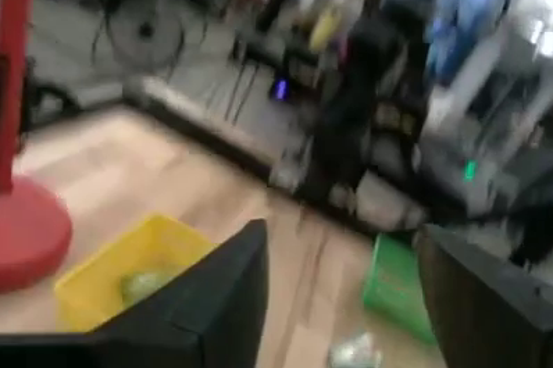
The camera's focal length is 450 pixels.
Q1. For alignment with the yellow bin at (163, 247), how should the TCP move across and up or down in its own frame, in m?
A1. Left 0.158m, down 0.185m.

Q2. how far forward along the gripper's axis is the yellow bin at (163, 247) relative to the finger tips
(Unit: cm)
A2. 31.2cm.

